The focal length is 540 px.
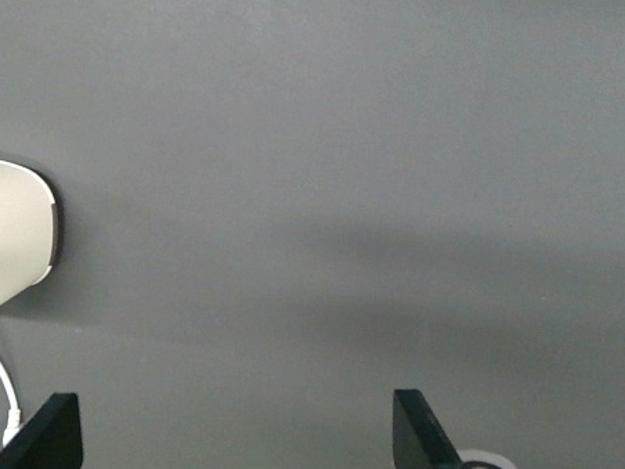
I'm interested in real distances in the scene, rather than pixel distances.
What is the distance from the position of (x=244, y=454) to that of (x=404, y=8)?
20.15 inches

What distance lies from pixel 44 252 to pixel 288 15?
341 mm

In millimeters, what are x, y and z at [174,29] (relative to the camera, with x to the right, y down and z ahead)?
(-133, -197, 503)

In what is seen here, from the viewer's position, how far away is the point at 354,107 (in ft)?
1.696

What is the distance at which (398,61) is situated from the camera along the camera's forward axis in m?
0.505

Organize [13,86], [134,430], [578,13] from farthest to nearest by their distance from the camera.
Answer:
[134,430], [13,86], [578,13]

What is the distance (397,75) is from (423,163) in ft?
0.290

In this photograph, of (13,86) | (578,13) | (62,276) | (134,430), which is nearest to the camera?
(578,13)

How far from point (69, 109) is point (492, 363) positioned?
514 mm

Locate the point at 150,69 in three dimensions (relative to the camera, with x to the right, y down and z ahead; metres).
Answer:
(-0.160, -0.162, 0.514)

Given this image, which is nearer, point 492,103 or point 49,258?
point 492,103

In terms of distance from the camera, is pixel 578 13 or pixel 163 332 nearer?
pixel 578 13

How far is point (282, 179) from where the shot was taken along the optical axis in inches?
21.22

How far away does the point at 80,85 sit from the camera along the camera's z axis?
20.46 inches

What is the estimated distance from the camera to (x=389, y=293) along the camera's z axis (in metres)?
0.568

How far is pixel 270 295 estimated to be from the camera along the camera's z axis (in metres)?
0.573

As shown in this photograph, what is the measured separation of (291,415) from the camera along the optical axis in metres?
0.612

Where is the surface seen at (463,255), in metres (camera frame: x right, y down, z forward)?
(0.151, 0.021, 0.553)

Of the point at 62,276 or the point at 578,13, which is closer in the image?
the point at 578,13

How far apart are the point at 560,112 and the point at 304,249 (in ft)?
0.903

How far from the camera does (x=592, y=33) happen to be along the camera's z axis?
493mm

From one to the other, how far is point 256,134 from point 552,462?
0.482m

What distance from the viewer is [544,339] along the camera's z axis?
1.883 ft
